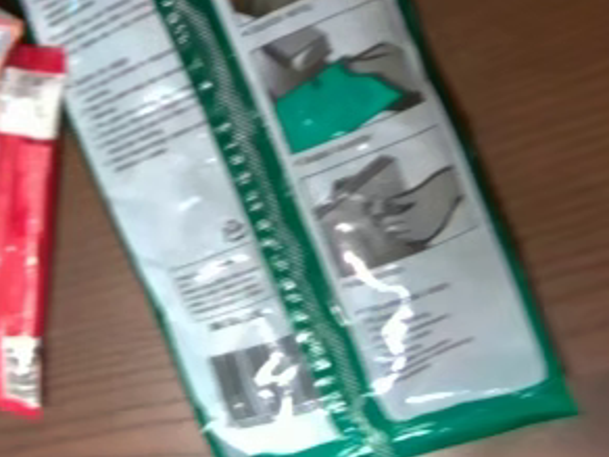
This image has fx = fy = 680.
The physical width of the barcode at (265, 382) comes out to 35 mm.
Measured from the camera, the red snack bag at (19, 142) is 254 mm away.
